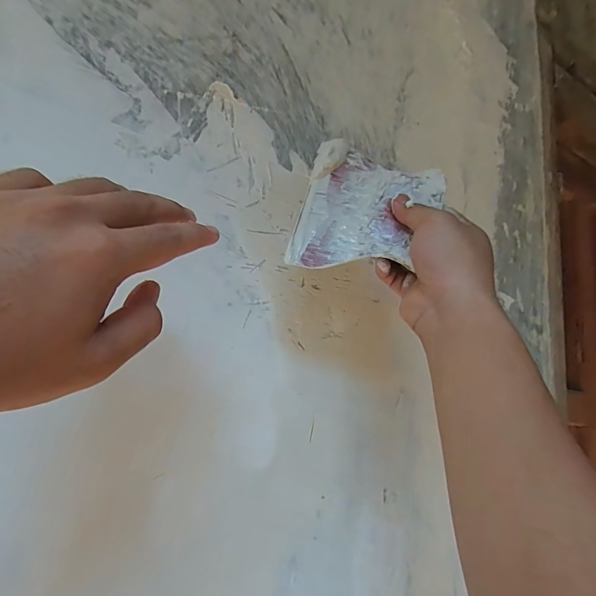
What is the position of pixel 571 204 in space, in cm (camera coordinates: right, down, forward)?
(58.3, -19.9, 84.1)

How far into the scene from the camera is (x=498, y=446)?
0.19 m

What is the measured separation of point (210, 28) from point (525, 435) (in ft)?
1.22

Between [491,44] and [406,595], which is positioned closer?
[406,595]

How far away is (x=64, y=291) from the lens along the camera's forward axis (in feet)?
0.44

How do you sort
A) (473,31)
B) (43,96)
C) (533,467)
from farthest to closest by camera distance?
(473,31) > (43,96) > (533,467)

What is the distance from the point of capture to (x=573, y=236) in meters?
0.83

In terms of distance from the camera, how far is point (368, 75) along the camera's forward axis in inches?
16.62

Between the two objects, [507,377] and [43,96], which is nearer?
[507,377]

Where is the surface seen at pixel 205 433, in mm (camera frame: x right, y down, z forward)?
(-67, 99, 289)

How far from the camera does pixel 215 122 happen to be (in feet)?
1.06

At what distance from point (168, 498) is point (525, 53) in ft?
2.45

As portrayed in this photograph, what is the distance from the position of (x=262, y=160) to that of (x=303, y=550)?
0.32 m

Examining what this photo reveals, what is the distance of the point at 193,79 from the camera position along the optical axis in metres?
0.32

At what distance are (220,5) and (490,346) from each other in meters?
0.35

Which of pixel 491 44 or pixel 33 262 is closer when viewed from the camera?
pixel 33 262

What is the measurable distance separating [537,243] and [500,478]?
1.508ft

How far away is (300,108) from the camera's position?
0.37 meters

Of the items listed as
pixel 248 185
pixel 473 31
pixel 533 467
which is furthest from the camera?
pixel 473 31

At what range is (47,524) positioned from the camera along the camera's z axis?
0.24m

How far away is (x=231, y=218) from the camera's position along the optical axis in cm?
32.1

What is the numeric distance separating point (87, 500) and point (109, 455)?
28 millimetres

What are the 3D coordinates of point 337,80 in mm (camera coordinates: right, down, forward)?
(40, -219, 397)
